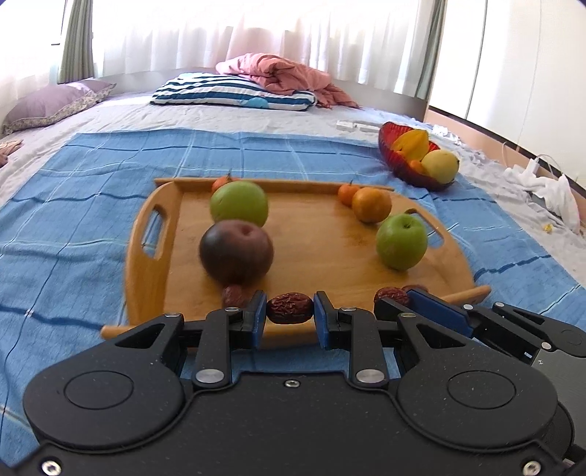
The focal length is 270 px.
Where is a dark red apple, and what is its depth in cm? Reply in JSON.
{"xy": [237, 252], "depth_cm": 21.5}
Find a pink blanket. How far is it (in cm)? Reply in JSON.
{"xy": [279, 75], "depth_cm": 101.5}
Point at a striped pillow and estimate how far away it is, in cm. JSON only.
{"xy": [190, 88], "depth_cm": 98.0}
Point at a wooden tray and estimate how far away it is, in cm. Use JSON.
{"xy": [324, 250], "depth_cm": 30.0}
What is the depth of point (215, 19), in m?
1.180
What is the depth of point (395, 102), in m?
1.684
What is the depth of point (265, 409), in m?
0.050
